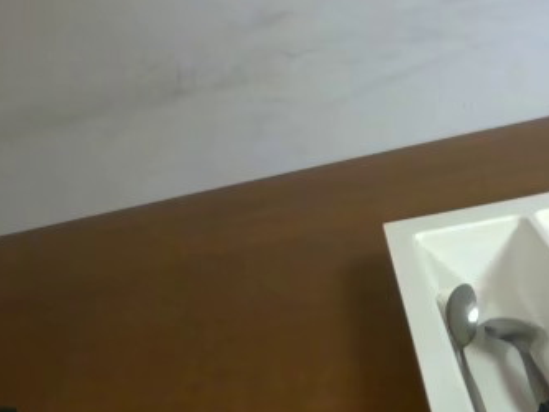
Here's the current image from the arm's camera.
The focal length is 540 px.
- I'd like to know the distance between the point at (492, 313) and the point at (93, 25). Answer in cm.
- Best guess: 48.0 cm.
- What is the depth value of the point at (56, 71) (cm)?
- That's 59.7 cm.
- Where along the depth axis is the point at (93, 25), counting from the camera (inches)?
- Around 22.6 in.
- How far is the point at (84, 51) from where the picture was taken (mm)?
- 586 mm or so.
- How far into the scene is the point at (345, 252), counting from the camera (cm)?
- The camera is 45.0 cm from the point at (345, 252).
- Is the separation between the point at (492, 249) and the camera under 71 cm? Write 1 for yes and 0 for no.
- 1
